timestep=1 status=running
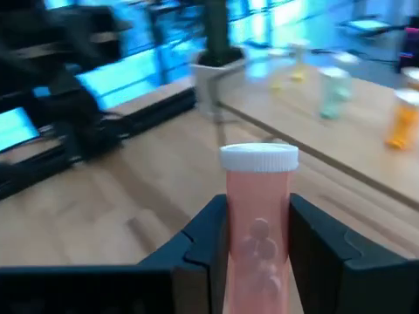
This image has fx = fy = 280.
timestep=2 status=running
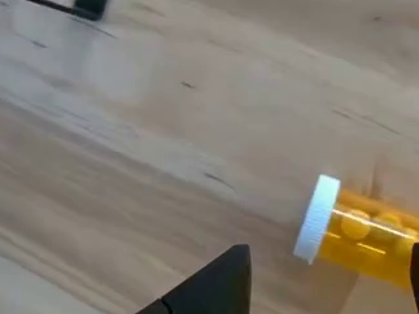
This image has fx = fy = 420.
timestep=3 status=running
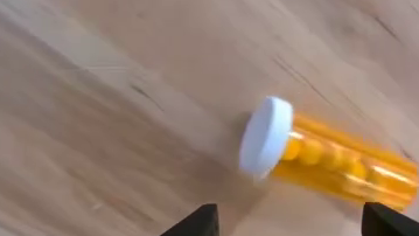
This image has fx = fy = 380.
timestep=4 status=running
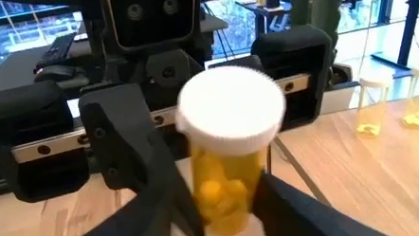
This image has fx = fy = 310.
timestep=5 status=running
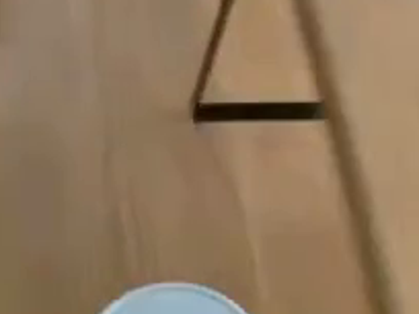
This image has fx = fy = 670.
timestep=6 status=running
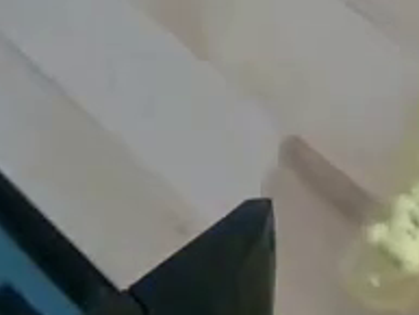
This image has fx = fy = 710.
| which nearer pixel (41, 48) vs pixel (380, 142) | pixel (380, 142) |
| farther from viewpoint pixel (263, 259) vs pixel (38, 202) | pixel (38, 202) |
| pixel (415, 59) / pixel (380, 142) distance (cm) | 2.4 |
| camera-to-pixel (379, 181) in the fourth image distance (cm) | 25.9 |
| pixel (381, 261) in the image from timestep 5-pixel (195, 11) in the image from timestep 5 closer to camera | pixel (381, 261) in the image from timestep 5 |
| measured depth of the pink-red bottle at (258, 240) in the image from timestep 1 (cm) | 10.8 |
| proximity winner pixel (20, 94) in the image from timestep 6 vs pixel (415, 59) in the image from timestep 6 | pixel (415, 59) in the image from timestep 6 |
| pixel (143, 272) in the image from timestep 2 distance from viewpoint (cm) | 16.8 |
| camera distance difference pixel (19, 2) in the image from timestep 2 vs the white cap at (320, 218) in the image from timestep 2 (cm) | 5.5 |
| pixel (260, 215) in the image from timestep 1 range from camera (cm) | 10.7 |
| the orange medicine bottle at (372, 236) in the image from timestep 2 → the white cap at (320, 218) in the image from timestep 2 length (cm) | 2.4 |
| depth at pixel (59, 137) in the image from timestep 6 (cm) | 25.3 |
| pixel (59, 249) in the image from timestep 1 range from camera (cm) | 45.0 |
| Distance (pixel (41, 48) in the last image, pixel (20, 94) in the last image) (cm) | 2.2 |
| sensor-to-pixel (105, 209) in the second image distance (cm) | 17.0 |
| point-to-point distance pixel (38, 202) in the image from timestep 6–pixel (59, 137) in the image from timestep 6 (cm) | 3.0 |
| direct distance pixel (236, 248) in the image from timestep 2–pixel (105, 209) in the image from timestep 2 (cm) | 8.2 |
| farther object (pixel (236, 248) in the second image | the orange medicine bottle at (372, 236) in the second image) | orange medicine bottle at (372, 236) in the second image |
